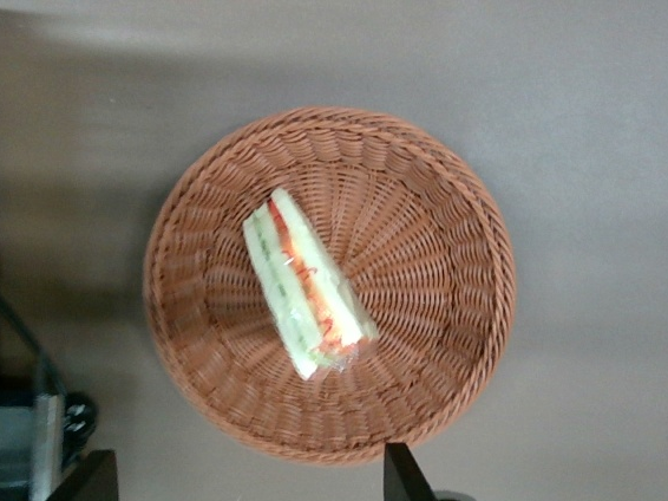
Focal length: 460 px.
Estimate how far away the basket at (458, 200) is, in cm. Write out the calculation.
Actual size ≈ 29.0 cm
Edges: (155, 343), (504, 226)
Size in pixels = √((504 - 155)² + (343 - 226)²) = 368 px
Distance = focal length · actual size / size in pixels = 460 · 29.0 / 368 = 36.2 cm
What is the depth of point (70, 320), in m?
0.433
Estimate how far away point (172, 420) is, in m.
0.457
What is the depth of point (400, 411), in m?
0.404
